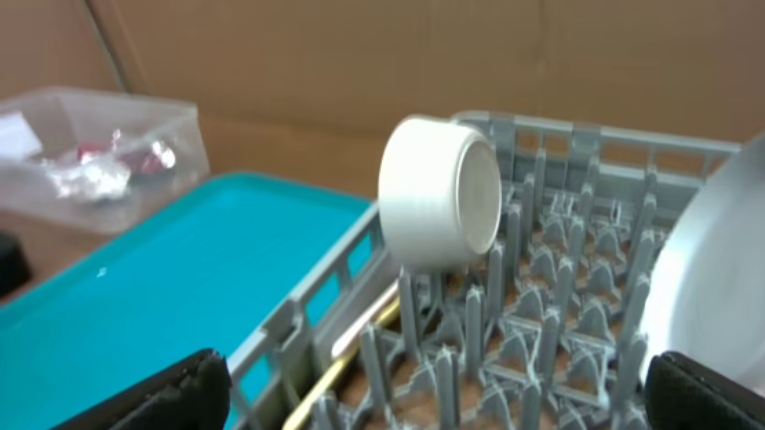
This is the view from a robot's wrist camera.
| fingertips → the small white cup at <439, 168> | 19.8 cm |
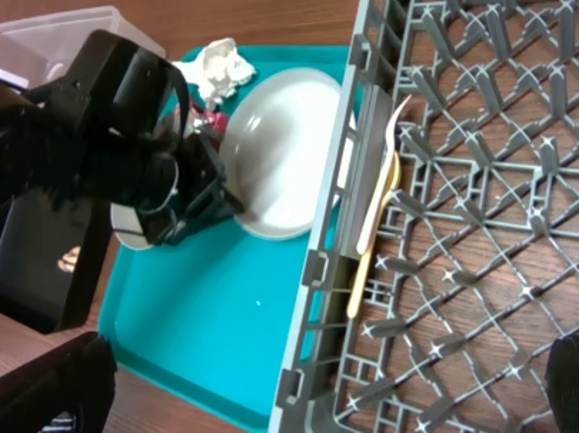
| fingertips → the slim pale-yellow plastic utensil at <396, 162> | 35.1 cm |
